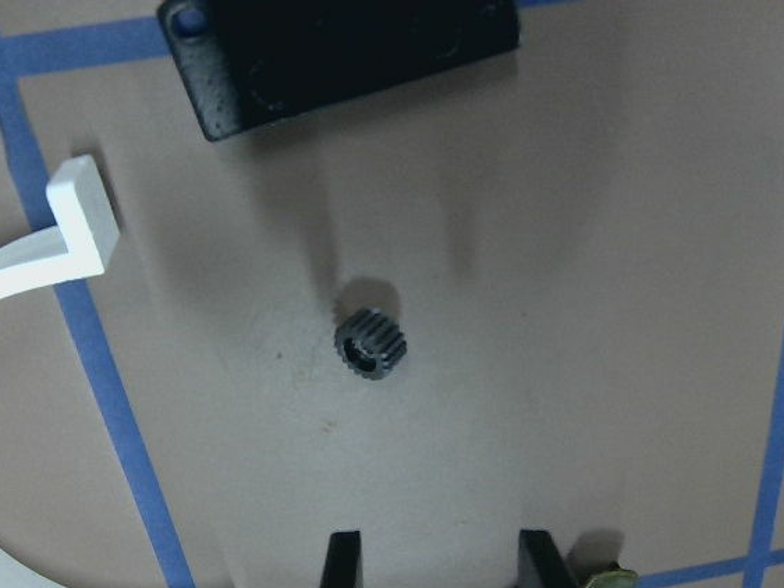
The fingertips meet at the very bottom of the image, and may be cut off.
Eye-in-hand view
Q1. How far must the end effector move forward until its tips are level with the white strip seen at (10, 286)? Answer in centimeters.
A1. Around 1.4 cm to go.

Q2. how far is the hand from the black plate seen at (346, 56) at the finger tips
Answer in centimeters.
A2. That's about 13.3 cm.

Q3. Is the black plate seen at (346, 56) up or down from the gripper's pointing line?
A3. You'd move up.

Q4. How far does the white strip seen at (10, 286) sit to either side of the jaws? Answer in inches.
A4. Something like 4.4 in to the left.

